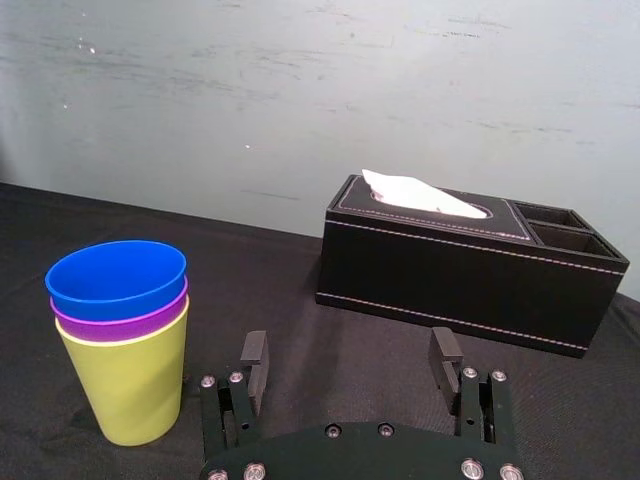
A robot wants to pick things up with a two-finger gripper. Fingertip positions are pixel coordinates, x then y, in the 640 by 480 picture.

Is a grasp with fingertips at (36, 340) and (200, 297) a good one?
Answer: Yes

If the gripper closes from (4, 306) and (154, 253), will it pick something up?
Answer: No

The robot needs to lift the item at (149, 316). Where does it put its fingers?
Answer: [[30, 333], [207, 301]]

